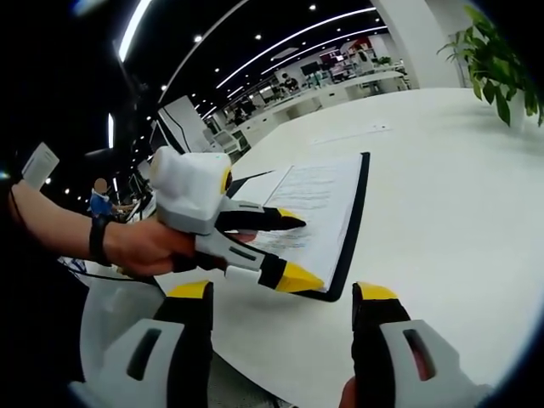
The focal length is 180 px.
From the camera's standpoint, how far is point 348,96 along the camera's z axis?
6.221 feet

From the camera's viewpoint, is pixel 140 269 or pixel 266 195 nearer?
pixel 140 269

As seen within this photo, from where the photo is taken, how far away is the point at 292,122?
3.376 ft

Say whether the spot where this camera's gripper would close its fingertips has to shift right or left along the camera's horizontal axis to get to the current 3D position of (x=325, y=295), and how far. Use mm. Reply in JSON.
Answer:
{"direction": "right", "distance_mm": 47}

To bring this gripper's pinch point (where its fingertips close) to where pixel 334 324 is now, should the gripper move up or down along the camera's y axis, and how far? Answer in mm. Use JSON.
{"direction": "down", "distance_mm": 55}

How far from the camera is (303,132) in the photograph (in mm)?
740

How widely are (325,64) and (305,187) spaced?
526.5 cm

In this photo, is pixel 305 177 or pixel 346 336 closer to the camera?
pixel 346 336

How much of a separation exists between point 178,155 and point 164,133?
0.586 m

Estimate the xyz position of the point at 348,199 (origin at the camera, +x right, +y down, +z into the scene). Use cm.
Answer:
(10.9, -1.3, 26.6)

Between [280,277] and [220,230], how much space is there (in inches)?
2.97

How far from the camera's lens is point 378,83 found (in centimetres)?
315.4

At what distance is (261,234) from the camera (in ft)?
1.001

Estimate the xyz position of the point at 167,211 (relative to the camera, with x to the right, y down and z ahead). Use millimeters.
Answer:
(-101, 3, 141)

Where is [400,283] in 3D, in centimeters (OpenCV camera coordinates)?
(12.4, 7.7, 14.0)

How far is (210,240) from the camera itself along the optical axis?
158 millimetres

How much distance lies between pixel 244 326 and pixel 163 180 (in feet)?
0.627

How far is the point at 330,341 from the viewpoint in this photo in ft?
0.439

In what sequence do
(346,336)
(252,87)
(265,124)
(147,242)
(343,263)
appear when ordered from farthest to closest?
(252,87)
(265,124)
(343,263)
(147,242)
(346,336)

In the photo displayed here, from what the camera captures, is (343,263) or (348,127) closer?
(343,263)

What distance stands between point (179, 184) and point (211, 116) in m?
5.919

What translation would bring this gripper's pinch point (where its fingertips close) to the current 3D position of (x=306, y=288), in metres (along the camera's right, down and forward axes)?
(0.024, 0.020, 0.043)

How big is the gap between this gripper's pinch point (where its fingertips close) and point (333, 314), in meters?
0.077

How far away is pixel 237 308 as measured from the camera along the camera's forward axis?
0.709 feet

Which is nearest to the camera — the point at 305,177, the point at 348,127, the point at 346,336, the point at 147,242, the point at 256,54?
the point at 346,336

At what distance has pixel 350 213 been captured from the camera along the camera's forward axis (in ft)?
0.803

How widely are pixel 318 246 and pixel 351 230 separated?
0.168ft
